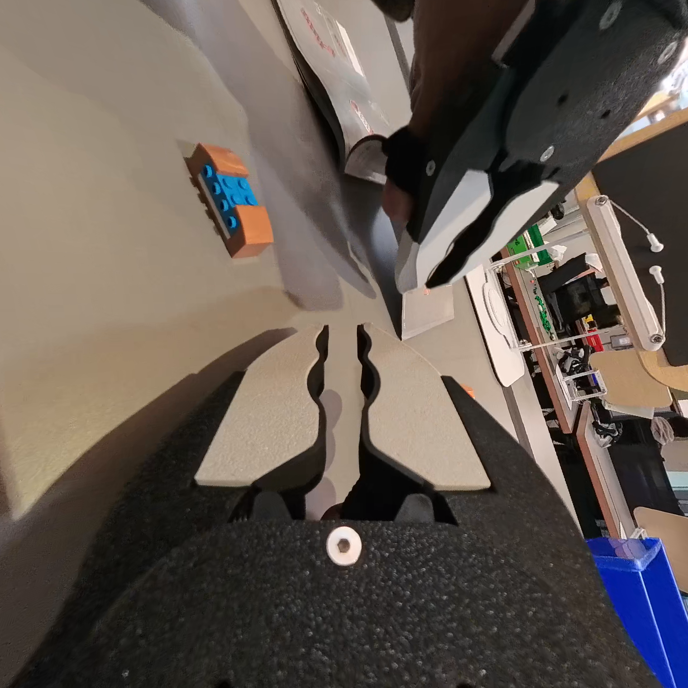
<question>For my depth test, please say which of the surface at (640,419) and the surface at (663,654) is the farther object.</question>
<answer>the surface at (640,419)</answer>
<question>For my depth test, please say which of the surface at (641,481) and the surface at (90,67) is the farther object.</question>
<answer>the surface at (641,481)</answer>
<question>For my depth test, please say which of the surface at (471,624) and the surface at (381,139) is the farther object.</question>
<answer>the surface at (381,139)</answer>
